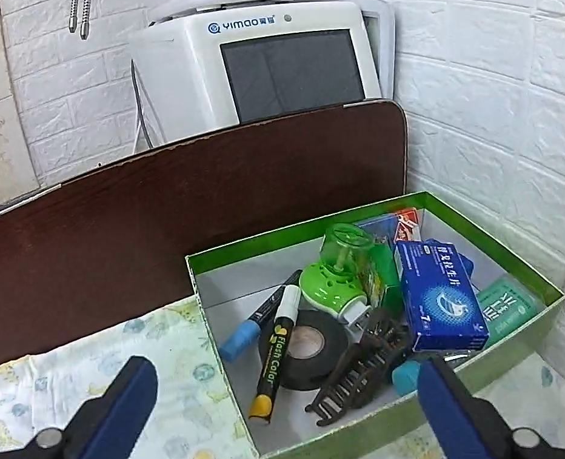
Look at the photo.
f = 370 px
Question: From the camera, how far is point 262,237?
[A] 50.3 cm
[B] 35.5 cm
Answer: [B]

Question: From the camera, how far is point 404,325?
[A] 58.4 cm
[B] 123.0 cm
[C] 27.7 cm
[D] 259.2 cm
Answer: [C]

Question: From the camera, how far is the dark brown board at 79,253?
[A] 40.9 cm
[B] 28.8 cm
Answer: [B]

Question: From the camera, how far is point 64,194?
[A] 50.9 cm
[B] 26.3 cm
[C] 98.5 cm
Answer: [B]

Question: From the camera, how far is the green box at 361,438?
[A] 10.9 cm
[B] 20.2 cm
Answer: [B]

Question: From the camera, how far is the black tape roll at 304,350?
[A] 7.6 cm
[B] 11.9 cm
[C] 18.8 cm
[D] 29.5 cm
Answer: [D]

